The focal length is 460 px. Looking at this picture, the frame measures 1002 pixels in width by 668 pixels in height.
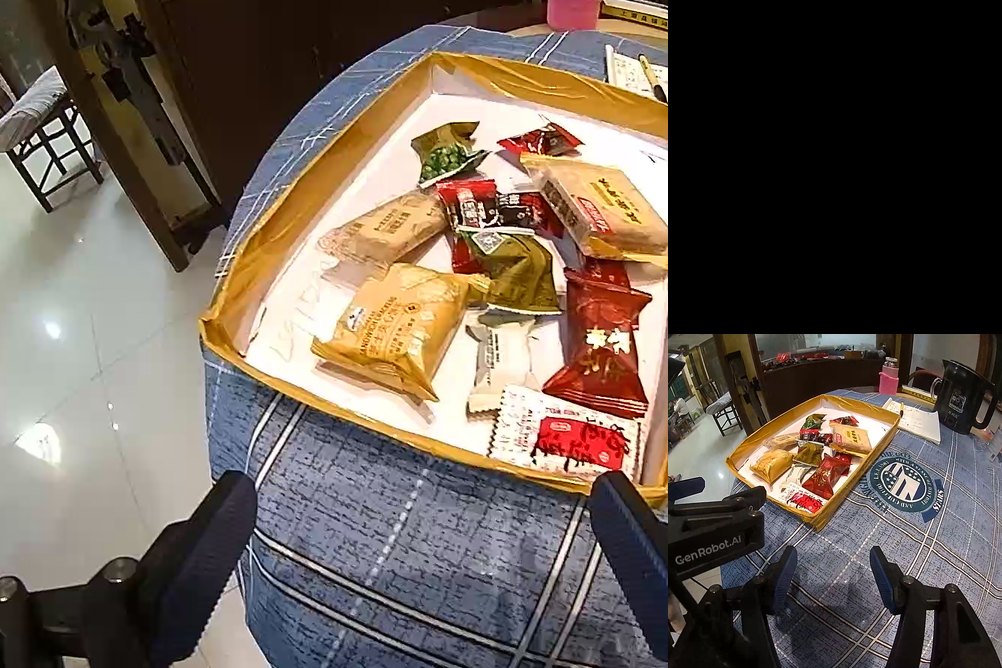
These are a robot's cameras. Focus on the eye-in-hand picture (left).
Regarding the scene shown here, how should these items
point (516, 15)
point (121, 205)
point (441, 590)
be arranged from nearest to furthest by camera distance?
1. point (441, 590)
2. point (516, 15)
3. point (121, 205)

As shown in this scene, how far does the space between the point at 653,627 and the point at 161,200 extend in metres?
1.49

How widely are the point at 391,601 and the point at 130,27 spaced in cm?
129.1

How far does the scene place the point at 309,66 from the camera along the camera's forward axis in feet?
3.84

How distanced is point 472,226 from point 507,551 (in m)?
0.17

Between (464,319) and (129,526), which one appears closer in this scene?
(464,319)

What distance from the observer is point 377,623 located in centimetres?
16.6

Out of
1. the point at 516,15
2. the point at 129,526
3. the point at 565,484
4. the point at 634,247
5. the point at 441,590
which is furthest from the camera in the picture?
the point at 129,526

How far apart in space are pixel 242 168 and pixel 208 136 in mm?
160

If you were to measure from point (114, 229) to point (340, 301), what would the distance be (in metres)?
1.80

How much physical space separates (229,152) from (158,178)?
228 millimetres

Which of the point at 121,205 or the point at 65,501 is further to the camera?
the point at 121,205

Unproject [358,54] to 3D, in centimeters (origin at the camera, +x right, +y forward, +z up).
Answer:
(3.6, 119.4, 83.2)

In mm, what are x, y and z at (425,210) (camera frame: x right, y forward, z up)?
(52, 261, 73)

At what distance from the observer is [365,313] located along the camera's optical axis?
0.694ft

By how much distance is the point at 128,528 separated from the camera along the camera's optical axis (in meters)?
1.06

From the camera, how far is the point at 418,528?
18.4 cm

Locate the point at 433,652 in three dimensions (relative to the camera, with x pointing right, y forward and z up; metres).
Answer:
(0.035, 0.153, -0.130)

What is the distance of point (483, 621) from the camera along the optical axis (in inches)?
6.09

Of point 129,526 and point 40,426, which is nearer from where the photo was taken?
point 129,526

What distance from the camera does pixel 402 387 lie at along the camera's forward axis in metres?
0.21

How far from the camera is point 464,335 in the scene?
0.23 m

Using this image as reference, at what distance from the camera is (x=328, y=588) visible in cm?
17.7
